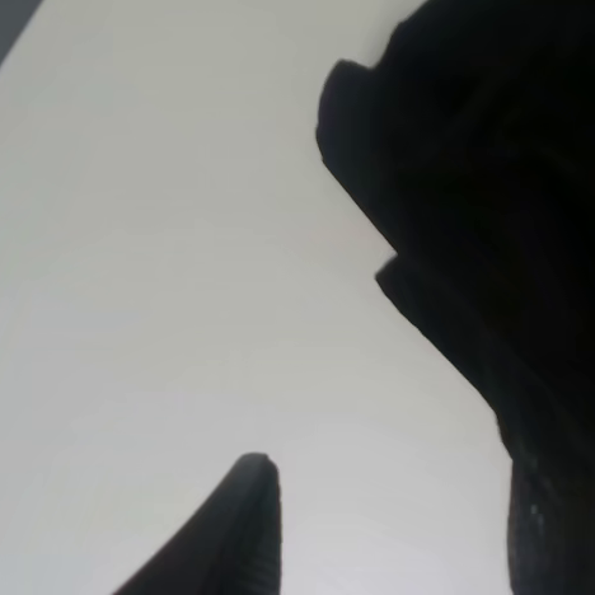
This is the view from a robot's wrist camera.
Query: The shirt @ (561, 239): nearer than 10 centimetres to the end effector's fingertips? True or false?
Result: false
